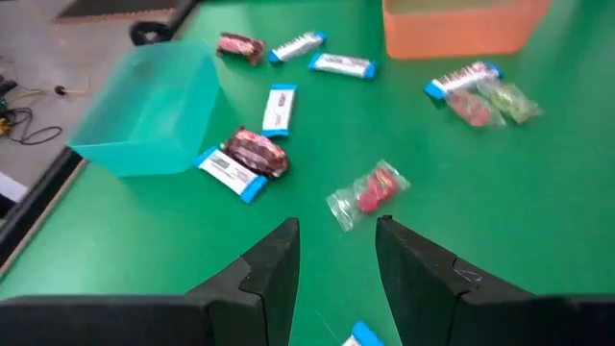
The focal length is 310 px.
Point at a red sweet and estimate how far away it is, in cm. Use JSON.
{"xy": [382, 186], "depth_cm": 30.0}
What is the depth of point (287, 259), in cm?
7.9
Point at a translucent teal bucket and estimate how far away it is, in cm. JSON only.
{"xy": [141, 147], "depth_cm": 32.5}
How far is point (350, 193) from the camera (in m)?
0.314
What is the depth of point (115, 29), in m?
2.642
